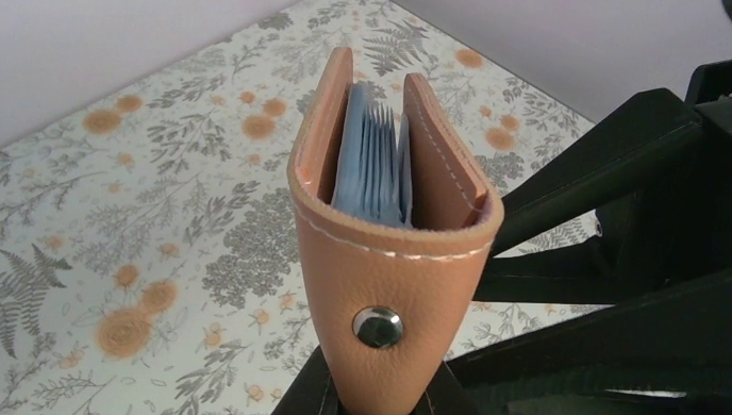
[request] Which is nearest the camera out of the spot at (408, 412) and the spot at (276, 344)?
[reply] The spot at (408, 412) is nearer the lens.
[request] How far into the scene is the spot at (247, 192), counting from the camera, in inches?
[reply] About 20.4 in.
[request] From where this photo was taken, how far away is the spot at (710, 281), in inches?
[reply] Roughly 3.2 in.
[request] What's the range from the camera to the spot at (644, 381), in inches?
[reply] About 3.2 in.
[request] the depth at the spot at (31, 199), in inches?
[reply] 18.4 in, roughly.
